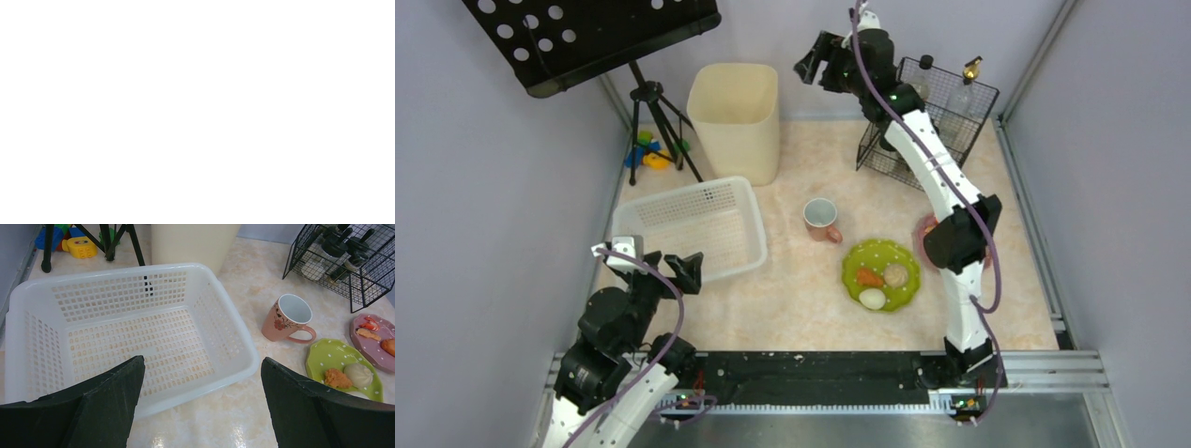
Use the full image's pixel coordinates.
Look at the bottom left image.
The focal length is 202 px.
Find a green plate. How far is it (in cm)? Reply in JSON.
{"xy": [326, 352], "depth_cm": 51.5}
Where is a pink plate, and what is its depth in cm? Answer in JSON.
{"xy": [373, 349], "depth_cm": 55.9}
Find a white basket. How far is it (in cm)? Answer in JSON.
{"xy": [125, 336], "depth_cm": 41.8}
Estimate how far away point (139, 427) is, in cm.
34.3
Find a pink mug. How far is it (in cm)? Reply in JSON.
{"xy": [288, 319], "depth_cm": 41.4}
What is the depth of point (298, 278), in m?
0.668
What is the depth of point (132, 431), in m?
0.337
